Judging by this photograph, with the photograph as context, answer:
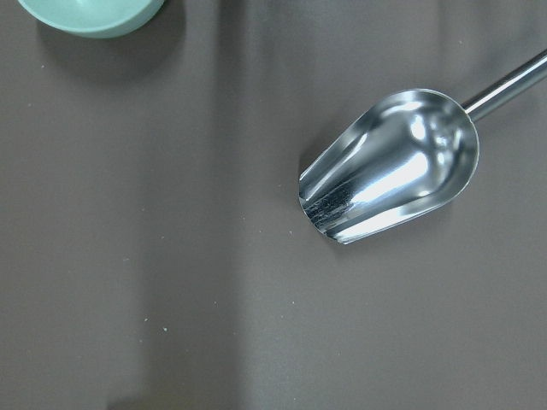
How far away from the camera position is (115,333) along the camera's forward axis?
0.359 meters

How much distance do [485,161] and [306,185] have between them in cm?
16.2

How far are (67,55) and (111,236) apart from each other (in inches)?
6.67

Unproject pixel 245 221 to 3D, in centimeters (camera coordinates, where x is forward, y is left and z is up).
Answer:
(35.6, 2.6, -1.6)

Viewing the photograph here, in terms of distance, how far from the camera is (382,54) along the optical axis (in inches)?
13.84

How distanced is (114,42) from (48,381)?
31.5cm

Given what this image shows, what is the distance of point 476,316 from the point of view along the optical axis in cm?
35.2

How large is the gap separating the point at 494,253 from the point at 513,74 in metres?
0.152

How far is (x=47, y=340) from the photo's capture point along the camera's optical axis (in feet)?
1.182

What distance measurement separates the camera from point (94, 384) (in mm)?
360

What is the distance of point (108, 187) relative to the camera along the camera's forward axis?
1.174ft

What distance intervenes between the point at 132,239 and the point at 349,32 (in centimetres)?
27.0

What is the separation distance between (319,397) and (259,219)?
170 millimetres

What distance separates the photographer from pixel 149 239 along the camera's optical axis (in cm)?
35.8

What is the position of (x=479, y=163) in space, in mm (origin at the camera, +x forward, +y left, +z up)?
(350, -182, 36)

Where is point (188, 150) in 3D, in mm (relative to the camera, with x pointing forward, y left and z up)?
(356, 78, 48)

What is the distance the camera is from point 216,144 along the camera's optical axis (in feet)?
1.166

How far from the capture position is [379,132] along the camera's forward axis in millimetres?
326
